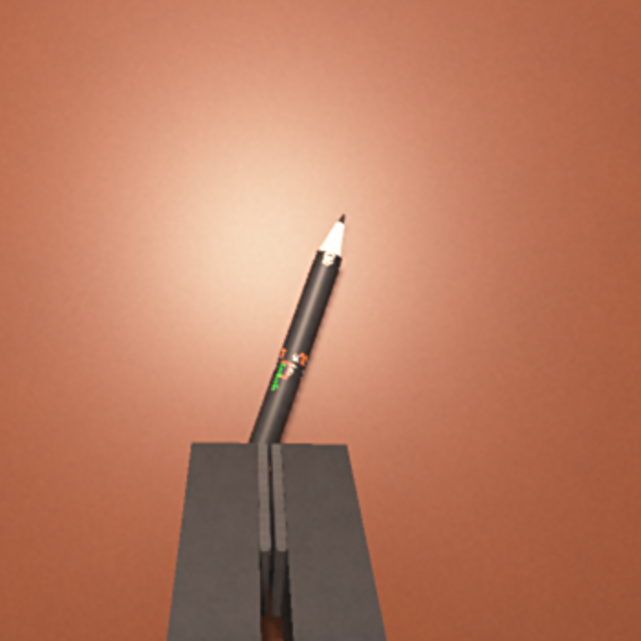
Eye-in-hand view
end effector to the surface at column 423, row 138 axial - 2.7 in.
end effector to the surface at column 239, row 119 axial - 2.9 in.
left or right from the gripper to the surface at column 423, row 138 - Right.
